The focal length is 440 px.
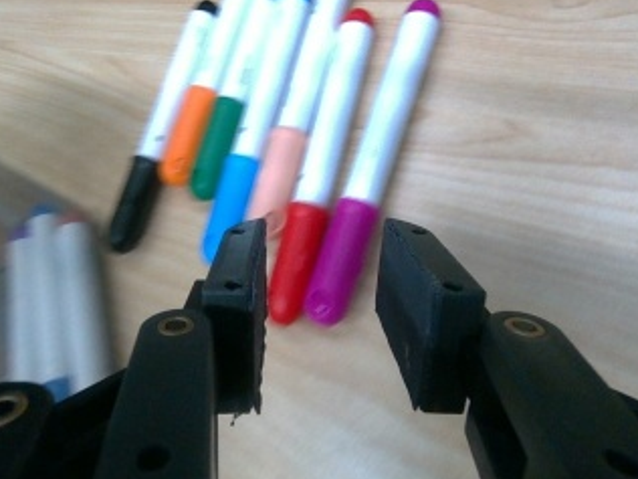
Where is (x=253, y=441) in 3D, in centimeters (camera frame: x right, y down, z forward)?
(-2.5, 7.8, 16.7)

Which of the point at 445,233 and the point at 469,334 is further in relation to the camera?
the point at 445,233

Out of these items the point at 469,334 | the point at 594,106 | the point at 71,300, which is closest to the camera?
the point at 469,334

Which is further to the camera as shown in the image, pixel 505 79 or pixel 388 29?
pixel 388 29

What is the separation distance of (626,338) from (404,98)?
0.11m

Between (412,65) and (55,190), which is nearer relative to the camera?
(412,65)

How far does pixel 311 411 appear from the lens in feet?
0.54

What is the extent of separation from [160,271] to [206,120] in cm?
7.4

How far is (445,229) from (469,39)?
80 mm

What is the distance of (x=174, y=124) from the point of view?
0.661 ft

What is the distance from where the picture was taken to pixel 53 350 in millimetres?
184

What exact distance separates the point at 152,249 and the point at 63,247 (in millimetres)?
42

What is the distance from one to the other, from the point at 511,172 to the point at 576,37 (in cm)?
5.7

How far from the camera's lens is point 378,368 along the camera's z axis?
161mm

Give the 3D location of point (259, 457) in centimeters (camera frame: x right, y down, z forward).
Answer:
(-2.3, 8.3, 16.5)

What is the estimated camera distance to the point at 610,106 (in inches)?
6.29

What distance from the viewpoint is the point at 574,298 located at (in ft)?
0.49

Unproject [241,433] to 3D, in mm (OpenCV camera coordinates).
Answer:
(-31, 76, 170)

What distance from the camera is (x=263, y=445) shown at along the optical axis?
0.17m

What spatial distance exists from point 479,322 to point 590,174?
0.11 m

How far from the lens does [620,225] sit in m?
0.15

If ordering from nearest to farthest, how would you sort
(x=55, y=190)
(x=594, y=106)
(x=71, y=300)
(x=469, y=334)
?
(x=469, y=334)
(x=594, y=106)
(x=71, y=300)
(x=55, y=190)

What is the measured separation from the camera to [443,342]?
0.245 feet
